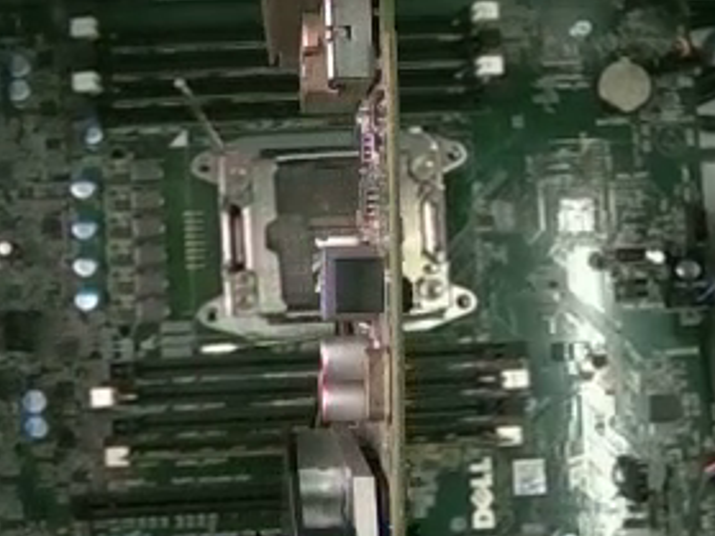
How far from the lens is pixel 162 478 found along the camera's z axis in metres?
0.366

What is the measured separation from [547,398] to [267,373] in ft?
0.345

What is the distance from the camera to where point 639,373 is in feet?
1.270

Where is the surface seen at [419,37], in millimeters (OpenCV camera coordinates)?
(23, -87, 385)

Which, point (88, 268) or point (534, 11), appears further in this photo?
point (534, 11)

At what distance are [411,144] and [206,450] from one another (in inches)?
5.38

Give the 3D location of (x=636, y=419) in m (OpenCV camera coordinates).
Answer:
(0.105, 0.057, 0.386)

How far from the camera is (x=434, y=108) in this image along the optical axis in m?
0.386

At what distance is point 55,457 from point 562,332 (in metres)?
0.195

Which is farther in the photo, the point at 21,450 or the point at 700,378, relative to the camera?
the point at 700,378

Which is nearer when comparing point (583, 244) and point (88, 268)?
point (88, 268)

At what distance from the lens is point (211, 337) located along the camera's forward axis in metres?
0.372

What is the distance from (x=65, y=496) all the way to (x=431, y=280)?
15.7cm

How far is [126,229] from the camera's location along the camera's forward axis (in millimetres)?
373

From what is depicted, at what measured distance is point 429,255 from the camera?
1.244 ft

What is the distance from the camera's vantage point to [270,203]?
0.374 metres

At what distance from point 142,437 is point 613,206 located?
19.7 centimetres

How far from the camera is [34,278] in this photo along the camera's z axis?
0.369m

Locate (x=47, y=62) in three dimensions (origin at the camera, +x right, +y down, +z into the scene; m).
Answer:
(-0.117, -0.077, 0.376)

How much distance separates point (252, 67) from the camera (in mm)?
380

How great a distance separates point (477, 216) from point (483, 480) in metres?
0.099
